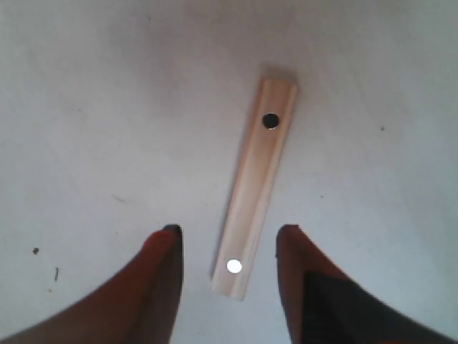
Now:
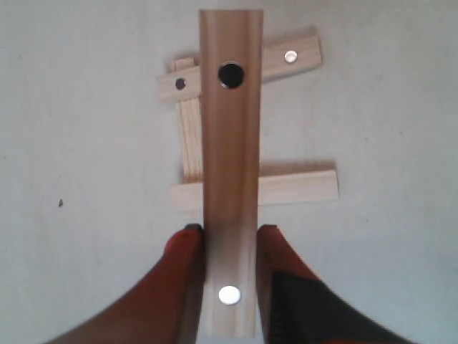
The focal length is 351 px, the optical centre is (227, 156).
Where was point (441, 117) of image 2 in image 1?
out of view
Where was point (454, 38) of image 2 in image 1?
out of view
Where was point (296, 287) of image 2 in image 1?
on the gripper
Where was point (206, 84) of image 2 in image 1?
moved
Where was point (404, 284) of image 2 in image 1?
[54, 137]
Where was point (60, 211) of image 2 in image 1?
out of view
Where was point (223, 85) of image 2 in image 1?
moved
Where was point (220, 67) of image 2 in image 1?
moved
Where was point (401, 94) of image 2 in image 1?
out of view
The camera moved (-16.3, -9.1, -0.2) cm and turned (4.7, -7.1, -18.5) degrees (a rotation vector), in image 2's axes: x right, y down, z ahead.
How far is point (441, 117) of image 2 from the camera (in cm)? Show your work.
In image 1: out of view, so can't triangulate
Depth ≈ 19.3 cm
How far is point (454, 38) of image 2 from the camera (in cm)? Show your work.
In image 1: out of view, so can't triangulate
Depth ≈ 19.0 cm
